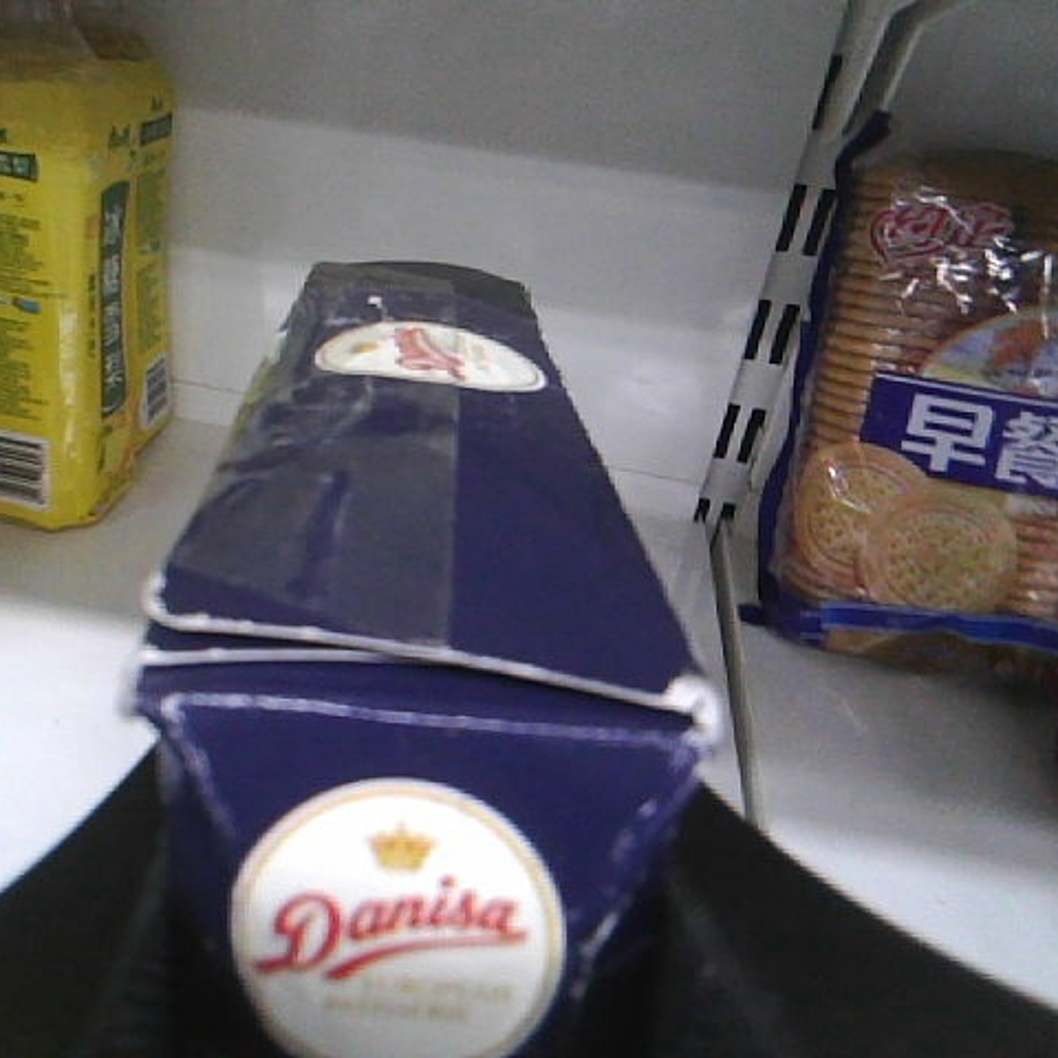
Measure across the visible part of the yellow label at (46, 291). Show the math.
Actual span ≈ 16.9 cm
Edges: (29, 75), (65, 525)
Span in the image = √((65 - 29)² + (525 - 75)²) = 451 px
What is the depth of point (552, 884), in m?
0.076
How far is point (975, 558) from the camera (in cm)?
39.1
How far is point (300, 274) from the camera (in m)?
0.505
